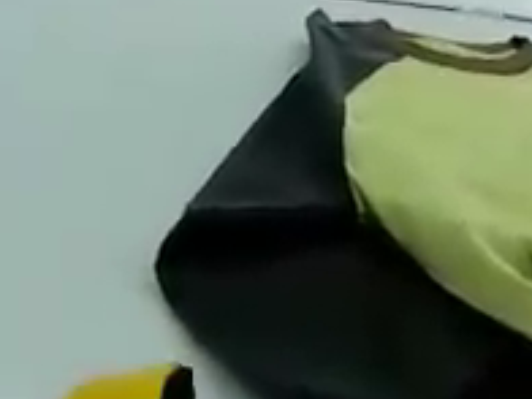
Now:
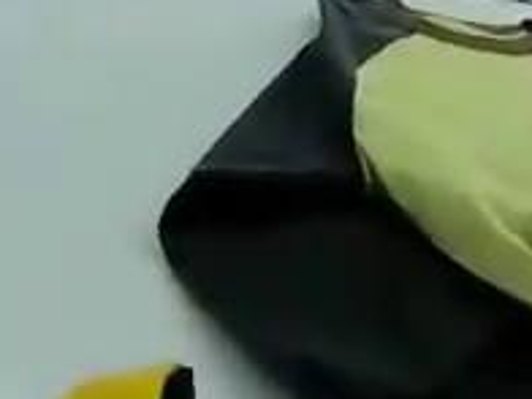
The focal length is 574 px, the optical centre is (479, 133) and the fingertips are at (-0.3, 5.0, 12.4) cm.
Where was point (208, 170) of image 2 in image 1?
[202, 208]
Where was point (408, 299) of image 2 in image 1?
[403, 333]
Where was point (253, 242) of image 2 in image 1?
[248, 278]
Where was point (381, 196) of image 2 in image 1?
[374, 227]
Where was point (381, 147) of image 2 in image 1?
[373, 178]
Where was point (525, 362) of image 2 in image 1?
[520, 392]
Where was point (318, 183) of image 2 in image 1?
[311, 215]
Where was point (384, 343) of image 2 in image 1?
[379, 377]
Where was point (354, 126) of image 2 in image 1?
[345, 158]
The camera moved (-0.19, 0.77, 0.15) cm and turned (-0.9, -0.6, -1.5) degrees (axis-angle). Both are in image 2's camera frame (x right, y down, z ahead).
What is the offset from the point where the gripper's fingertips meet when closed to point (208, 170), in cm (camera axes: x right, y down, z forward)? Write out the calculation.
Match in image 1: (202, 208)
Lens distortion: too large to triangulate
Depth by eye ≈ 19.4 cm
Right of the camera ≈ -10.0 cm
Down from the camera ≈ 1.4 cm
From the fingertips = (right, down, depth) − fingertips = (-10.0, 1.4, 19.4) − (-0.3, 5.0, 12.4) = (-9.7, -3.6, 7.0) cm
Would closing now pinch that exact spot? no
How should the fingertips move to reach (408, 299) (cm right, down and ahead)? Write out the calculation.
Match in image 1: (403, 333)
Lens distortion: too large to triangulate
Depth by eye ≈ 19.2 cm
Right of the camera ≈ -2.5 cm
Down from the camera ≈ 5.8 cm
From the fingertips = (right, down, depth) − fingertips = (-2.5, 5.8, 19.2) − (-0.3, 5.0, 12.4) = (-2.2, 0.8, 6.8) cm
Would closing now pinch that exact spot? no
